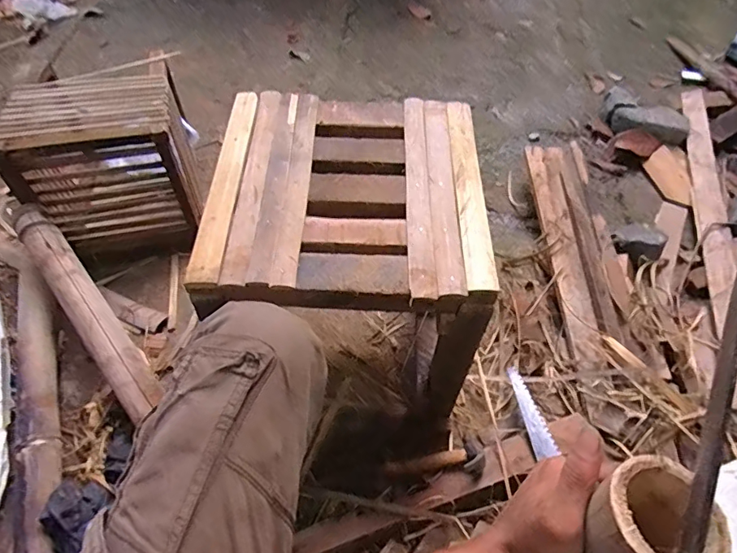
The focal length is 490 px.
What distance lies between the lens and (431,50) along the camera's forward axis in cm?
164.1

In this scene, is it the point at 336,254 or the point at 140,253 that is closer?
the point at 336,254

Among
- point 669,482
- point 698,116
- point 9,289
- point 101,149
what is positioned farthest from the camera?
point 698,116

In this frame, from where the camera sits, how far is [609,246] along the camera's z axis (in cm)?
104.3

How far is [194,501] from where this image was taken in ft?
1.24

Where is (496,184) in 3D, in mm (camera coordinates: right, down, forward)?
(332, -239, 1277)

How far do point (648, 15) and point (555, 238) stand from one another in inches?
52.24

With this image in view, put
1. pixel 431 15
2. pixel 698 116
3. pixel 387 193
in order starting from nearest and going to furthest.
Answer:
pixel 387 193 < pixel 698 116 < pixel 431 15

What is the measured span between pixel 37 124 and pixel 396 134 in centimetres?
67.4

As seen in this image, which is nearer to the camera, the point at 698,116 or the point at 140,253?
the point at 140,253

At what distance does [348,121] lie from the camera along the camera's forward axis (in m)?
0.77

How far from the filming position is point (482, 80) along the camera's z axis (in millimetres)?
1551

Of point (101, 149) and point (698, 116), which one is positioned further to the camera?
point (698, 116)

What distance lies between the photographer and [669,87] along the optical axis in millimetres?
1508

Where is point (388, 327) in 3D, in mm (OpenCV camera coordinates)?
(41, 101, 988)

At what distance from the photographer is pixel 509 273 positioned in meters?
1.06

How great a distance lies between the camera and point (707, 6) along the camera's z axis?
73.03 inches

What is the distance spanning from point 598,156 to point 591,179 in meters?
0.08

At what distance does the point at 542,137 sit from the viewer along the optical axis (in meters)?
1.38

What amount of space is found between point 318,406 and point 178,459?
0.14 metres

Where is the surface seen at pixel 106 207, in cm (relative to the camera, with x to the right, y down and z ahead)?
(-55.9, -14.7, 105.4)

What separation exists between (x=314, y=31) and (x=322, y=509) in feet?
5.07

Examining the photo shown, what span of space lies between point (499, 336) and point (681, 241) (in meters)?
0.53
